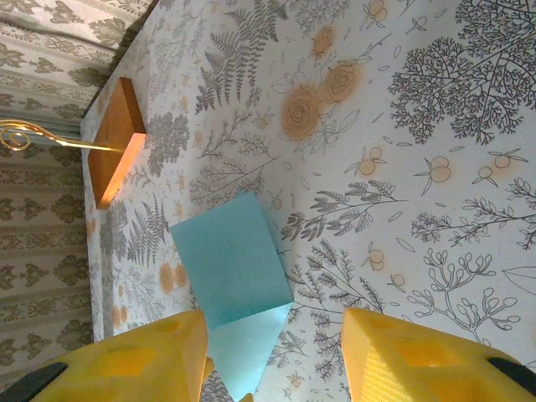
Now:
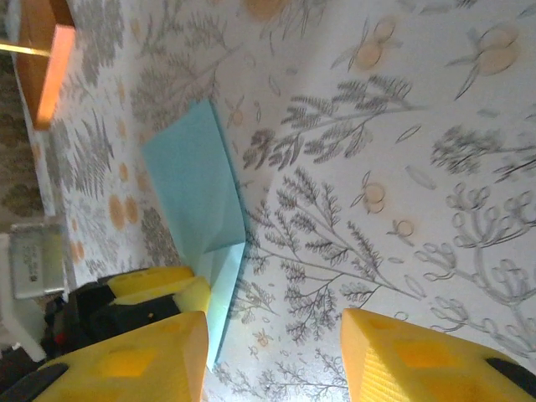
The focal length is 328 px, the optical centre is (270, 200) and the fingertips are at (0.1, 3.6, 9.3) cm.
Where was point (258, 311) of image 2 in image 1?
[292, 355]
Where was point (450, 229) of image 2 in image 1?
[427, 279]
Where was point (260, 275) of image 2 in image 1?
[293, 323]
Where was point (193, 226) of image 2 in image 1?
[236, 291]
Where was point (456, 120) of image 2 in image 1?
[423, 208]
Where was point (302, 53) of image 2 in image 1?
[324, 163]
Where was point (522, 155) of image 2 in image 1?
[463, 230]
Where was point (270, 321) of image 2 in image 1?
[301, 363]
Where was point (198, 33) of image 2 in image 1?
[249, 145]
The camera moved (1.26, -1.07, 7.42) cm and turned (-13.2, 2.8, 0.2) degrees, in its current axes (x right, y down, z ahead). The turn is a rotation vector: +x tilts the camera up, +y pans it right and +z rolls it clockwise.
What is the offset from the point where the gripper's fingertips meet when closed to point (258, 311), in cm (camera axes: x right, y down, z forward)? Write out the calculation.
In image 1: (292, 355)
Lens distortion: small
Corrected for the turn = (292, 355) rotated by (13.2, -2.8, -0.2) degrees = (275, 270)
Disparity in y = 270 − 311 = -41 px
Pixels from centre = 270 − 200 = 70 px
Depth = (focal length × move down − pixels from centre × move ahead) / disparity = (328 × (-1.07) − 70 × 7.42) / (-41) = (-350.96 − 519.4) / (-41) = -870.36 / (-41) = 21.2 cm
Right of the camera = (x − centre x) × depth / focal length = (258 − 270) × 21.2 / 328 = -0.8 cm
Down from the camera = (y − centre y) × depth / focal length = (311 − 200) × 21.2 / 328 = 7.2 cm
Offset = (right, down, depth) − fingertips = (-0.8, 7.2, 21.2) − (0.1, 3.6, 9.3) = (-0.9, 3.6, 11.9) cm
Is that point where the fingertips would close? no
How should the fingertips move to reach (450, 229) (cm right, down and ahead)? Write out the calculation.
In image 1: (427, 279)
Lens distortion: small
Corrected for the turn = (427, 279) rotated by (13.2, -2.8, -0.2) degrees = (404, 201)
Disparity in x = 404 − 450 = -46 px
Pixels from centre = 404 − 270 = 134 px
Depth = (focal length × move right − pixels from centre × move ahead) / disparity = (328 × 1.26 − 134 × 7.42) / (-46) = (413.28 − 994.28) / (-46) = -581 / (-46) = 12.6 cm
Right of the camera = (x − centre x) × depth / focal length = (450 − 270) × 12.6 / 328 = 6.9 cm
Down from the camera = (y − centre y) × depth / focal length = (229 − 200) × 12.6 / 328 = 1.1 cm
Offset = (right, down, depth) − fingertips = (6.9, 1.1, 12.6) − (0.1, 3.6, 9.3) = (6.8, -2.5, 3.3) cm
Is that point where the fingertips would close? no
